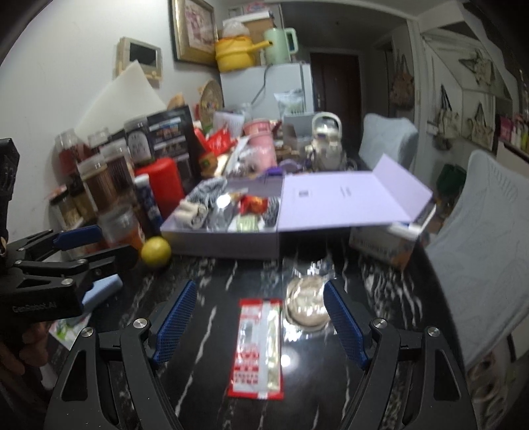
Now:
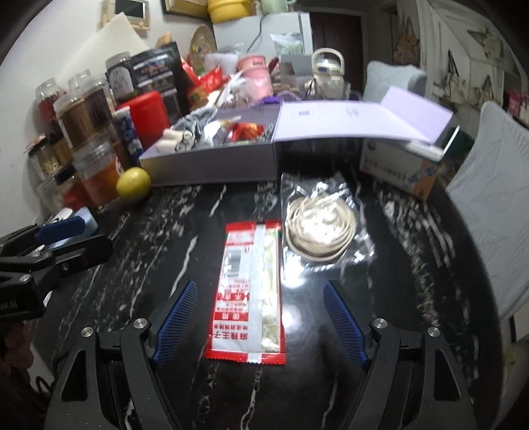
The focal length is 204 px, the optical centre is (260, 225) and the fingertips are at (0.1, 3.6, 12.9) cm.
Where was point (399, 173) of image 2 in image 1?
[381, 249]
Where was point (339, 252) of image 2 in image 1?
[323, 324]
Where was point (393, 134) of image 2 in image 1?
[377, 220]
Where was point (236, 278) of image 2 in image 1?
[249, 343]
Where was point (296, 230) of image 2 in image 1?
[293, 307]
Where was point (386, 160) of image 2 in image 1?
[370, 238]
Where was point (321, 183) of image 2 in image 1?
[314, 266]
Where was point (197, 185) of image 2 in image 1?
[212, 258]
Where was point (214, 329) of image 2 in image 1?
[234, 377]
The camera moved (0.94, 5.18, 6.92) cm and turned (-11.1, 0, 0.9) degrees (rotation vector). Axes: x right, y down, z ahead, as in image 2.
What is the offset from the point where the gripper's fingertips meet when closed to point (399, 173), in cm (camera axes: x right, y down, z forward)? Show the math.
In image 1: (381, 249)
Lens distortion: too large to triangulate
Depth ≈ 23.0 cm
Right of the camera ≈ 19.5 cm
Down from the camera ≈ -7.2 cm
Offset = (right, down, depth) - fingertips = (19.5, -7.2, 23.0) - (0.1, 3.6, 12.9) = (19.4, -10.8, 10.1) cm
If I closed now, would that point be between the fingertips? no
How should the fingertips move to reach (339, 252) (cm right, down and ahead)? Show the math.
In image 1: (323, 324)
Lens distortion: too large to triangulate
Depth ≈ 17.3 cm
Right of the camera ≈ 7.1 cm
Down from the camera ≈ 2.4 cm
Offset = (right, down, depth) - fingertips = (7.1, 2.4, 17.3) - (0.1, 3.6, 12.9) = (7.0, -1.2, 4.4) cm
If I closed now, would that point be between the fingertips? no
